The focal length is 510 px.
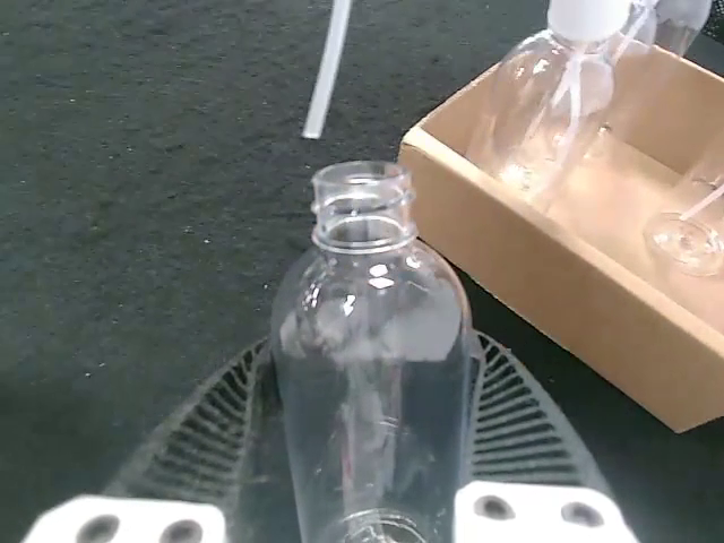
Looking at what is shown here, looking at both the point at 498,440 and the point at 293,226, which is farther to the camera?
the point at 293,226

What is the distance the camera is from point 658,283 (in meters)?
0.232

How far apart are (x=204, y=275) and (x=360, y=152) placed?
0.336ft

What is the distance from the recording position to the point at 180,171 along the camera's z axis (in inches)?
9.77

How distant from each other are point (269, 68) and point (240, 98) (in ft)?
0.100

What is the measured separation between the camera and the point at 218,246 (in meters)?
0.227

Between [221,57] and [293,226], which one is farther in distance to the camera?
[221,57]

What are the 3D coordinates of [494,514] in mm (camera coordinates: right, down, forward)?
(21, 37, 76)

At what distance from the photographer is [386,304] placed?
0.098m

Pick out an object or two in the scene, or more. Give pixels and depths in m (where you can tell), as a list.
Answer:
- box (566, 273): 0.195 m
- clear open-necked bottle (371, 362)

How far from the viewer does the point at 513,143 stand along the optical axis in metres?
0.196

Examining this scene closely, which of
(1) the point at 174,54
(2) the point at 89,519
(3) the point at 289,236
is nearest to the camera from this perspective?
(2) the point at 89,519

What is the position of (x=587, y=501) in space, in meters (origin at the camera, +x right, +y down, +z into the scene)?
(0.034, 0.035, 0.076)

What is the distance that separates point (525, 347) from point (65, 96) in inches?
10.20

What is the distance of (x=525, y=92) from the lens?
18.0cm

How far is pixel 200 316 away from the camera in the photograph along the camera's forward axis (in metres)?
0.209

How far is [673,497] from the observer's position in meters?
0.185

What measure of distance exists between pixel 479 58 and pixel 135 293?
0.239 metres
